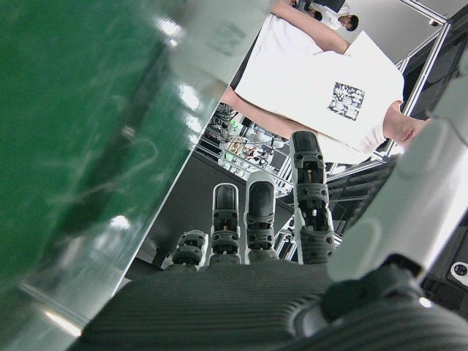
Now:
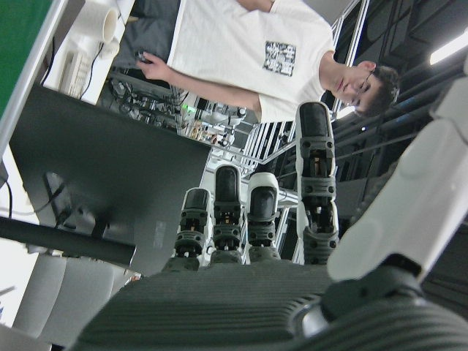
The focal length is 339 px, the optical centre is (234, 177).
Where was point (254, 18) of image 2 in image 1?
[327, 58]
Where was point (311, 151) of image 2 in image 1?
moved
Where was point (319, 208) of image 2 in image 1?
moved
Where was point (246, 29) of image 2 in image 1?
[317, 68]
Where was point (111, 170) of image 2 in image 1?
[187, 209]
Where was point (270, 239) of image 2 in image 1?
on the gripper
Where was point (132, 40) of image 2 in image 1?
hidden
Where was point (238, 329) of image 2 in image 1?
on the gripper
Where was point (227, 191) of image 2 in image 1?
moved
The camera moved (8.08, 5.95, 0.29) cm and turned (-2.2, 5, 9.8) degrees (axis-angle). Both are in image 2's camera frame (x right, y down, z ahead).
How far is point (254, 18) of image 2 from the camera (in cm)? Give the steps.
Same point in image 1: (327, 58)
Lens distortion: small
With the camera's turn undone = (327, 58) rotated by (2.2, -5, -9.8) degrees = (275, 34)
Shift in x = 275 − 254 = 21 px
Pixels from centre = 275 − 234 = 41 px
Depth = (focal length × move right − pixels from centre × move ahead) ÷ shift = (339 × 8.08 − 41 × 0.29) ÷ 21 = (2739.12 − 11.89) ÷ 21 = 2727.23 ÷ 21 = 129.9 cm
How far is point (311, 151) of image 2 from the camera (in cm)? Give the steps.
Same point in image 1: it moved, so can't triangulate
Estimated depth ≈ 17.3 cm
